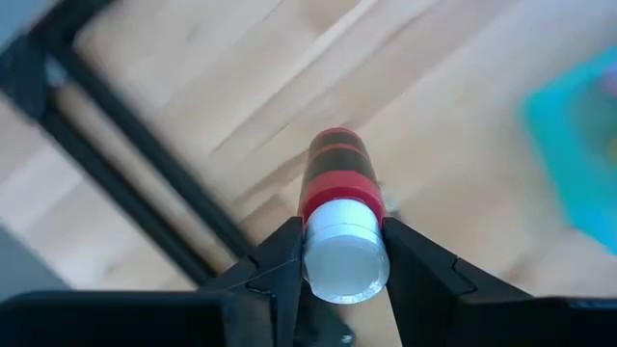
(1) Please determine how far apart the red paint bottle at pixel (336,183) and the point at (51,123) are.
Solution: about 12.7 in
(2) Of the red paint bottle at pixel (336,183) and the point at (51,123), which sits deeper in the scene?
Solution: the point at (51,123)
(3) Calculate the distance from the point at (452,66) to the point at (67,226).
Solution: about 17.2 in
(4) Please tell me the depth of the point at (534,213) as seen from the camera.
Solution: about 13.6 in
